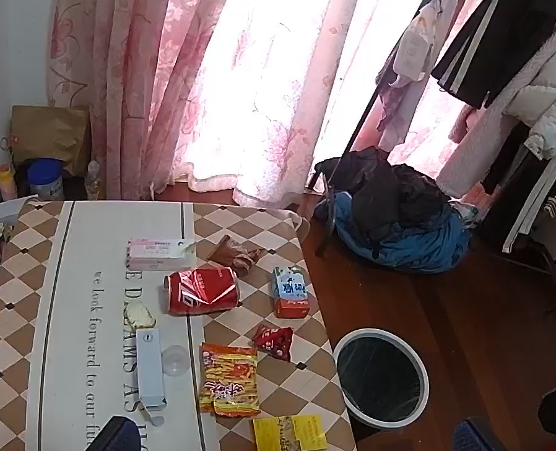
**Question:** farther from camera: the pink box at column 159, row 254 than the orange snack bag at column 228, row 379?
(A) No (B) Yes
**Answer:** B

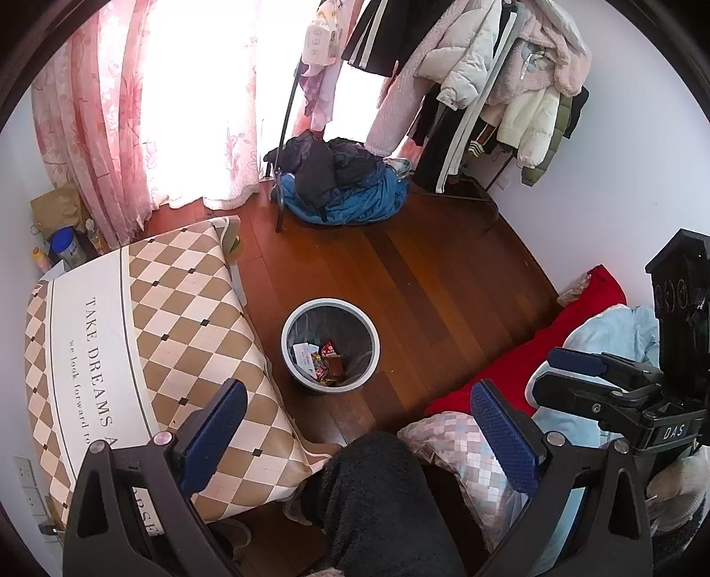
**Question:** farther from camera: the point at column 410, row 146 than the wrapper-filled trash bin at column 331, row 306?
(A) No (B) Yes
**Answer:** B

